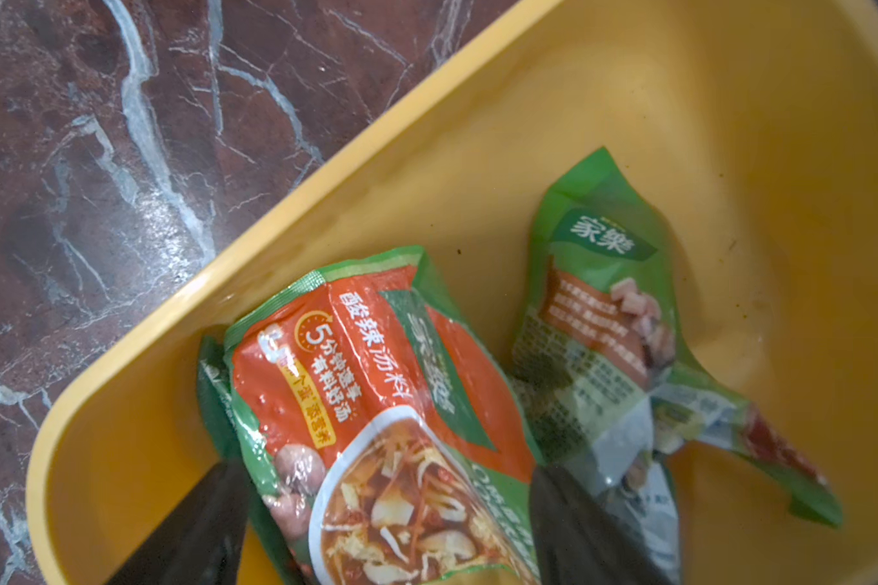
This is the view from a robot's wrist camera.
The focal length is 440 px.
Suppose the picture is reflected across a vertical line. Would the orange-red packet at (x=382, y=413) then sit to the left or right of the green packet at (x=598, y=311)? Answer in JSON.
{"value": "right"}

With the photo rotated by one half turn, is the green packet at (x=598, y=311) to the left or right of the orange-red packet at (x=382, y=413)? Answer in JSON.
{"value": "left"}

